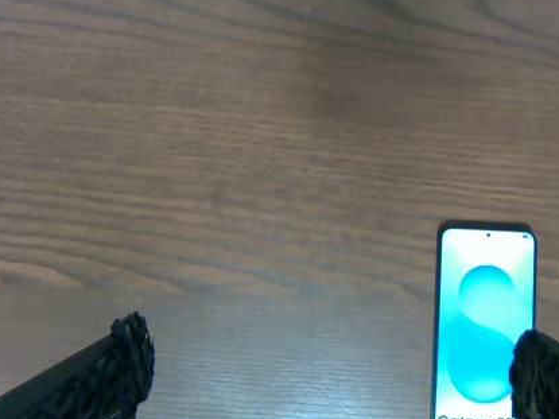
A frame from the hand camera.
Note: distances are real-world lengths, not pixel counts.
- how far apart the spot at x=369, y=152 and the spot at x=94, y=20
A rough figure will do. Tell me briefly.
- Somewhere around 24 centimeters.
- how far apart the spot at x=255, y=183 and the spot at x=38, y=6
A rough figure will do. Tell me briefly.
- Somewhere around 22 centimeters.
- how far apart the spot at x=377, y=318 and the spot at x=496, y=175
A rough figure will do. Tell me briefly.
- Somewhere around 15 centimeters.
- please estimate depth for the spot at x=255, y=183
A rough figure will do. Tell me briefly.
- Close to 34 centimeters.
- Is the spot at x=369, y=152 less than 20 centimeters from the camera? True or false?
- False.
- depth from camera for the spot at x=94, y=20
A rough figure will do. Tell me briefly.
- 36 centimeters, roughly.
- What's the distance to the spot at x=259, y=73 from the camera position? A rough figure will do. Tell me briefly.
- 35 centimeters from the camera.
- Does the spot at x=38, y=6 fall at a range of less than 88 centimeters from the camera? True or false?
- True.
